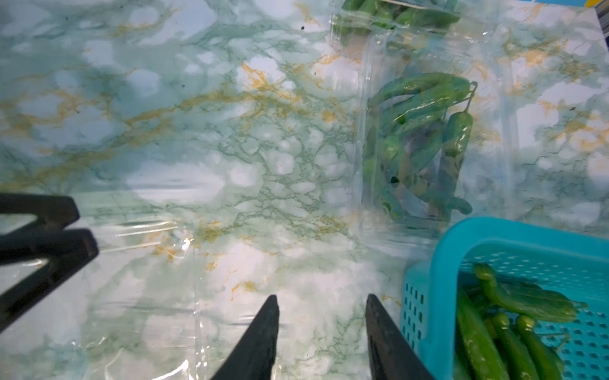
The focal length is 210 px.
How much distance separates the camera from pixel <81, 124>? Round it. Don't use digits.

twenty centimetres

Tell me the distance from the viewpoint to pixel <213, 317>. Round it. Don't use digits.

eighteen centimetres

Please tell me the depth of pixel <110, 334> as seen from the camera. Round it. Don't use digits.

seventeen centimetres

How far into the scene is pixel <401, 353>, counting from the camera? Round it. Don't use digits.

six centimetres

Find the depth of pixel <225, 65>. Round it. Don't use digits.

twenty-three centimetres

For this image, determine the depth of pixel <239, 261>. Round it. Don't use digits.

nineteen centimetres

What distance separates pixel <158, 205> from the camera? Round it. Don't use digits.

nineteen centimetres

